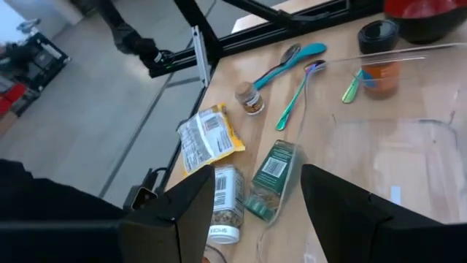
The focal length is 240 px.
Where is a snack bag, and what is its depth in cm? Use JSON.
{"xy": [209, 139], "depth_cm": 42.0}
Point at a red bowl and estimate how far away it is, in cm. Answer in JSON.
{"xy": [427, 18], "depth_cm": 31.8}
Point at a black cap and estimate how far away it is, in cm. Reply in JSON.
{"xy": [378, 35], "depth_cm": 28.5}
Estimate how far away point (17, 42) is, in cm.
420.9
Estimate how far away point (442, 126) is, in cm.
28.6
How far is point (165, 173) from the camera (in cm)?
48.2
